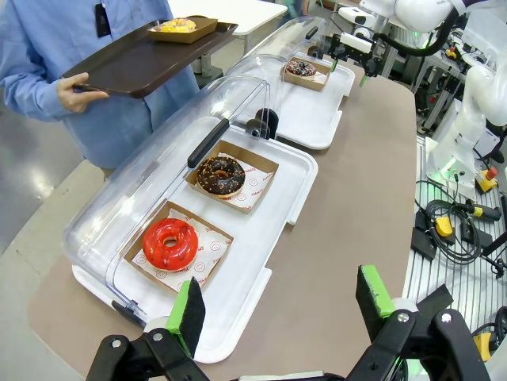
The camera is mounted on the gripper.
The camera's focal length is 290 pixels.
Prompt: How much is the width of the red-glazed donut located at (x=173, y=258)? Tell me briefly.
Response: roughly 3.5 inches

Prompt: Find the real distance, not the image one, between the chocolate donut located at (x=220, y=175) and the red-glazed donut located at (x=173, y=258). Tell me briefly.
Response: It's about 7.5 inches.

